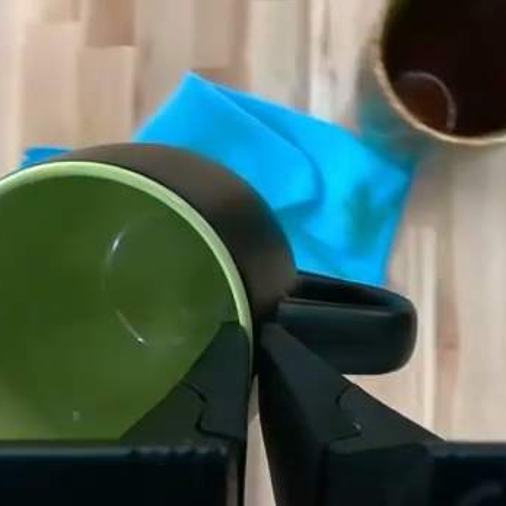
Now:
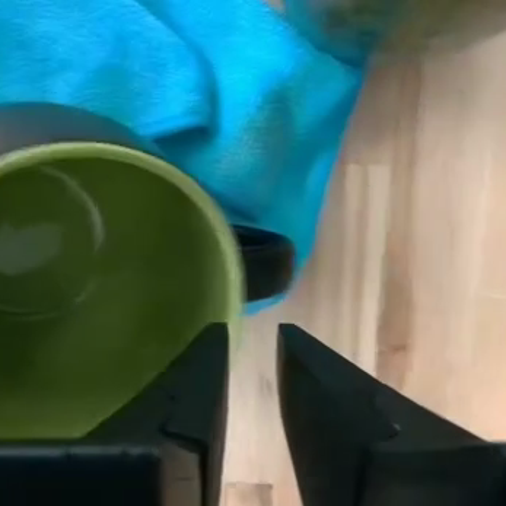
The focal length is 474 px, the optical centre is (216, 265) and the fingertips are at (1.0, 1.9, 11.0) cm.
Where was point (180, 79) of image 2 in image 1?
[300, 173]
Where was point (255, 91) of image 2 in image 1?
[347, 182]
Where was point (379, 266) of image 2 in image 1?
[432, 290]
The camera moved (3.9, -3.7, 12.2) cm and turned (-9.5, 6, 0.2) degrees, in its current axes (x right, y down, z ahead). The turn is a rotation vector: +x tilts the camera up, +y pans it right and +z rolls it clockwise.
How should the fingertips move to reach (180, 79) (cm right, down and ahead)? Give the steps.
Same point in image 1: (300, 173)
Lens distortion: small
With the camera's turn undone = (300, 173) rotated by (9.5, -6, -0.2) degrees = (252, 89)
Shift in x = 252 - 180 = 72 px
Pixels from centre = 252 - 216 = 36 px
Depth = (focal length × move right - pixels from centre × move ahead) / shift = (474 × 3.9 - 36 × 12.2) / 72 = (1848.6 - 439.2) / 72 = 1409.4 / 72 = 19.6 cm
Right of the camera = (x - centre x) × depth / focal length = (180 - 216) × 19.6 / 474 = -1.5 cm
Down from the camera = (y - centre y) × depth / focal length = (79 - 265) × 19.6 / 474 = -7.7 cm
Offset = (right, down, depth) - fingertips = (-1.5, -7.7, 19.6) - (1.0, 1.9, 11.0) = (-2.5, -9.6, 8.6) cm
If I closed now, would that point be between the fingertips? no
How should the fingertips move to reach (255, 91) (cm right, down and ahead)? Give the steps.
Same point in image 1: (347, 182)
Lens distortion: small
With the camera's turn undone = (347, 182) rotated by (9.5, -6, -0.2) degrees = (299, 100)
Shift in x = 299 - 255 = 44 px
Pixels from centre = 299 - 216 = 83 px
Depth = (focal length × move right - pixels from centre × move ahead) / shift = (474 × 3.9 - 83 × 12.2) / 44 = (1848.6 - 1012.6) / 44 = 836 / 44 = 19.0 cm
Right of the camera = (x - centre x) × depth / focal length = (255 - 216) × 19.0 / 474 = 1.6 cm
Down from the camera = (y - centre y) × depth / focal length = (91 - 265) × 19.0 / 474 = -7.0 cm
Offset = (right, down, depth) - fingertips = (1.6, -7.0, 19.0) - (1.0, 1.9, 11.0) = (0.6, -8.9, 8.0) cm
If I closed now, would that point be between the fingertips? no
